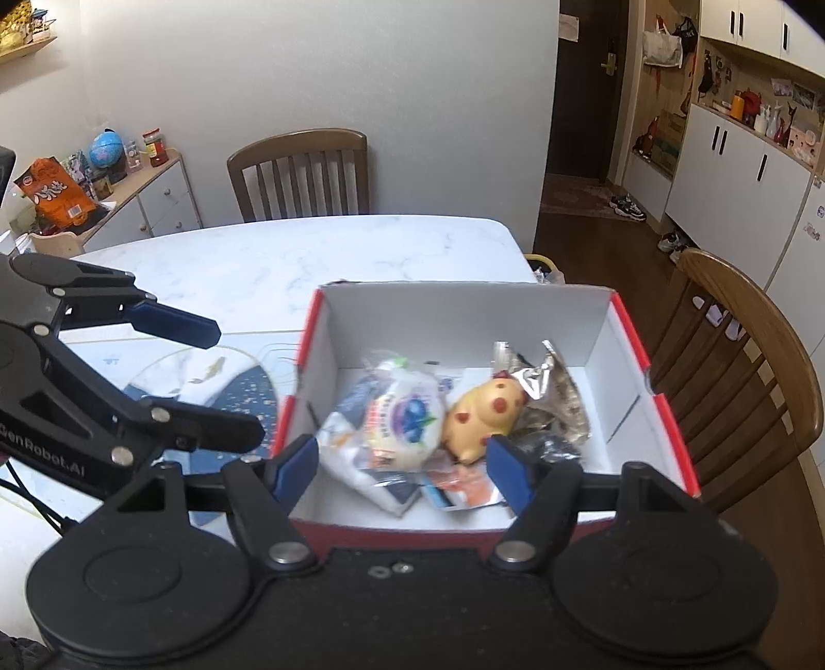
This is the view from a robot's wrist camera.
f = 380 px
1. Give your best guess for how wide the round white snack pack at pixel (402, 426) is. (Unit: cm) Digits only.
5.5
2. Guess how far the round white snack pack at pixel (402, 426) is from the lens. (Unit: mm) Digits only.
269
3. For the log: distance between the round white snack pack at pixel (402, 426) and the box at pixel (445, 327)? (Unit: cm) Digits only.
13.0
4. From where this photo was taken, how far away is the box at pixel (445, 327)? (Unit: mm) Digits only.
366
